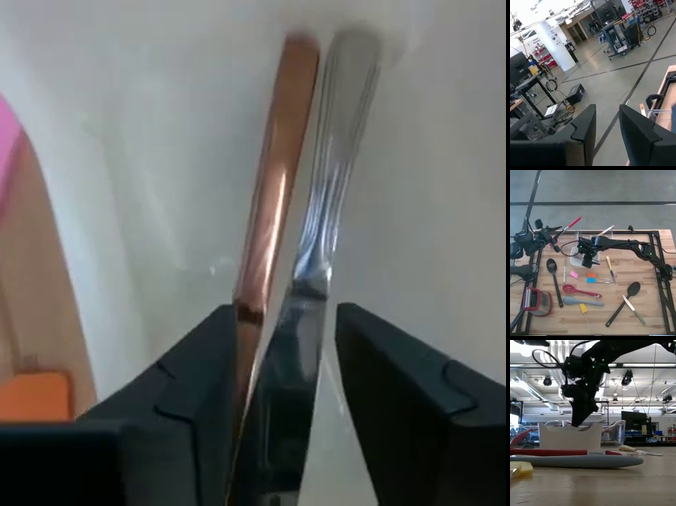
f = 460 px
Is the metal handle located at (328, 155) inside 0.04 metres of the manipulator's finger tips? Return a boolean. False
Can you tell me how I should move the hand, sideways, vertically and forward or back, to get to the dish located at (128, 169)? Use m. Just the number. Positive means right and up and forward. [-0.061, +0.021, +0.090]
